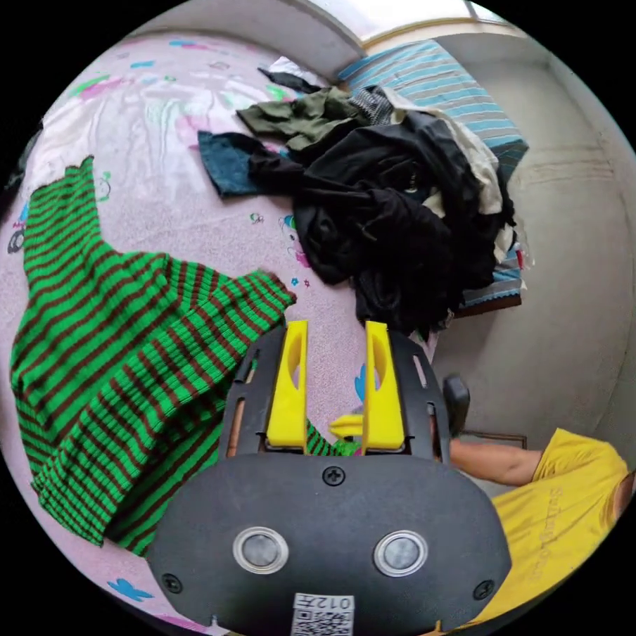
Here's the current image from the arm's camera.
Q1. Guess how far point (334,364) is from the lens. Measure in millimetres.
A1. In camera coordinates, point (334,364) has a depth of 391 millimetres.

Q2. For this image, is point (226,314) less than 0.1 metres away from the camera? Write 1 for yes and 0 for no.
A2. 0

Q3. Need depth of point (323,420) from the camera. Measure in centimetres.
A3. The estimated depth of point (323,420) from the camera is 34.1 centimetres.

